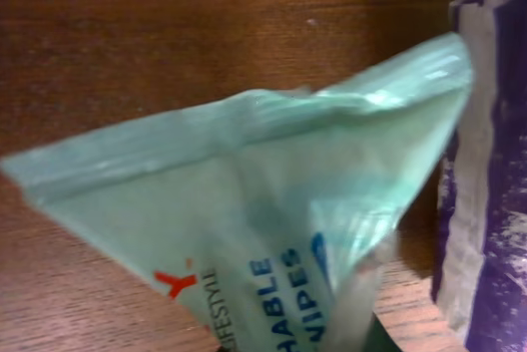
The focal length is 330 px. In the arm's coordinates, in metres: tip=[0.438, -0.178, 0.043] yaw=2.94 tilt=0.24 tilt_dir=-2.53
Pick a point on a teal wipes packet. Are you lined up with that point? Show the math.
Teal wipes packet: at (242, 194)
Spot straight below the gripper: (292, 227)
Gap right in the picture ≈ -0.020 m
Gap up in the picture ≈ 0.018 m
Picture right, in the arm's axes = (cos(yaw), sin(yaw)) = (cos(2.94), sin(2.94)) = (-0.980, 0.200)
Picture up, in the arm's axes = (-sin(yaw), cos(yaw)) = (-0.200, -0.980)
Move = gap right · picture right + gap up · picture up = -0.020 · (-0.980, 0.200) + 0.018 · (-0.200, -0.980) = (0.016, -0.022) m
Goal = tip + move = (0.438, -0.178) + (0.016, -0.022) = (0.454, -0.200) m
Length of the move = √(0.016² + (-0.022)²) = 0.027 m
Lined up (within 0.02 m)? 0.027 ≥ 0.02, so no
